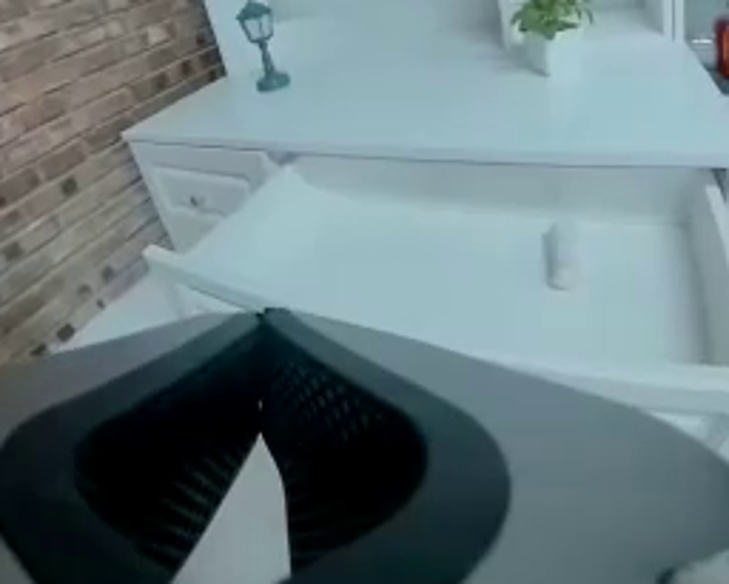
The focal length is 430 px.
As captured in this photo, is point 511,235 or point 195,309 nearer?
point 195,309

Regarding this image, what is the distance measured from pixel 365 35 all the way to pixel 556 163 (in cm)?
74.6

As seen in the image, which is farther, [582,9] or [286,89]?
[286,89]

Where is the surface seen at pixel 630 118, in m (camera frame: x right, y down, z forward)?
(0.319, -0.173, 0.456)

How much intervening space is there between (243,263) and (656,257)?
0.503 metres

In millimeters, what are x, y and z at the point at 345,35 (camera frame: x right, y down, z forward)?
(-28, -659, 996)

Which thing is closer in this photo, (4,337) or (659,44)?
(659,44)

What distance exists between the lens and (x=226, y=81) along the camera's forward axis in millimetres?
936

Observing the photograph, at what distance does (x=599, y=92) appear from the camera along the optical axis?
20.25 inches

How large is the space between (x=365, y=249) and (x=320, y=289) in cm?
8.7

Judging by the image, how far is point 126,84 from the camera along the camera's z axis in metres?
0.852

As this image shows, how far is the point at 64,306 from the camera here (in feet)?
2.939

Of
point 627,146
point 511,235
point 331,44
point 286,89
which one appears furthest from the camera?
point 331,44

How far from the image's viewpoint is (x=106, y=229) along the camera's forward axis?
0.940 meters

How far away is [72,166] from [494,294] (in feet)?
2.904

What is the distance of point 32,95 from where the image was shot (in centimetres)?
66.0

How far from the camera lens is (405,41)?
87.1 centimetres

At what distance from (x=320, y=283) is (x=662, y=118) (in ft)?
1.489

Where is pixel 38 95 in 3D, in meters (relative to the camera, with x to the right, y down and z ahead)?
(-0.682, -0.361, 0.672)

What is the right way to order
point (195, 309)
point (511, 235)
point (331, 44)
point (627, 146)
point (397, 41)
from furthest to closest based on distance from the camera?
point (331, 44), point (397, 41), point (511, 235), point (195, 309), point (627, 146)

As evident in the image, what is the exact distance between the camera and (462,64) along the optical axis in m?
0.686

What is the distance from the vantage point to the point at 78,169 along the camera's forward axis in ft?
2.684

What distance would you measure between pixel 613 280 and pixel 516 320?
0.386 ft
